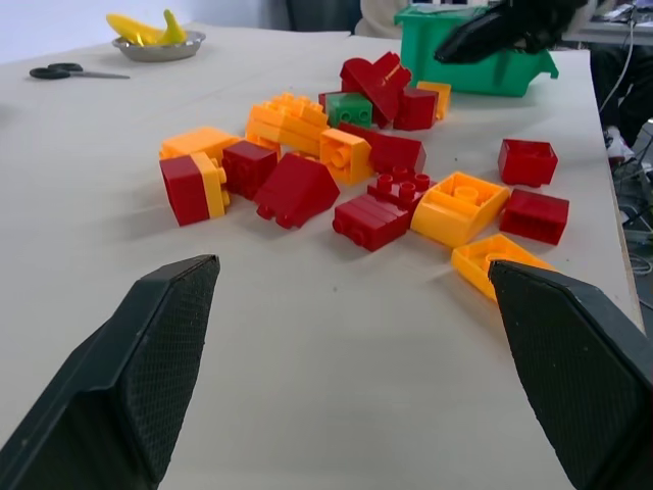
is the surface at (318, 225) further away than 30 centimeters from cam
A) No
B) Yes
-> A)
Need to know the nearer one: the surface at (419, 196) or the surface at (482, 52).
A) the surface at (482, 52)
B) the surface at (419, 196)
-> B)
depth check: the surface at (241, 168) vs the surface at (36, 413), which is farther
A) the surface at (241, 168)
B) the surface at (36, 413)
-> A)
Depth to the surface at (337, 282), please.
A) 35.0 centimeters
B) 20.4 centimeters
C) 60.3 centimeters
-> B)
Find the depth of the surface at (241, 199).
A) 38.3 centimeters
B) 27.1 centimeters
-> B)
